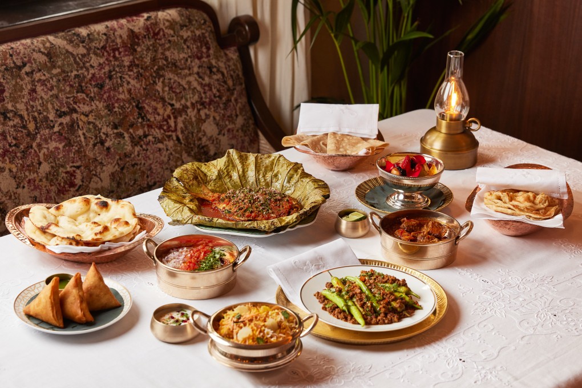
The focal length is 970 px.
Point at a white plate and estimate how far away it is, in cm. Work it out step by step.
Pixel: (355, 272)
Edge pixels: (300, 292), (435, 302)
Apparent span = √((435 − 300)² + (302 − 292)²) = 135 px
True span ≈ 25.4 cm
Distance = focal length × true span ÷ apparent span = 970 × 25.4 ÷ 135 = 182.5 cm
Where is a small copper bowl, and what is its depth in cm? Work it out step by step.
Pixel: (255, 350)
Edge pixels: (196, 328), (307, 334)
Apparent span = √((307 − 196)² + (334 − 328)²) = 111 px
True span ≈ 18.5 cm
Distance = focal length × true span ÷ apparent span = 970 × 18.5 ÷ 111 = 161.7 cm
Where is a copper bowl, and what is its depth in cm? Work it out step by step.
Pixel: (80, 257)
Edge pixels: (8, 229), (158, 233)
Apparent span = √((158 − 8)² + (233 − 229)²) = 150 px
True span ≈ 30.9 cm
Distance = focal length × true span ÷ apparent span = 970 × 30.9 ÷ 150 = 199.8 cm
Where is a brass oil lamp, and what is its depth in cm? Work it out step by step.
Pixel: (453, 121)
Edge pixels: (452, 169), (454, 51)
Apparent span = √((454 − 452)² + (169 − 51)²) = 118 px
True span ≈ 29.4 cm
Distance = focal length × true span ÷ apparent span = 970 × 29.4 ÷ 118 = 241.7 cm
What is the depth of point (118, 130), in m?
2.86
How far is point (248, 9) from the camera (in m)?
3.20
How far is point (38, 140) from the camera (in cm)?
269.8
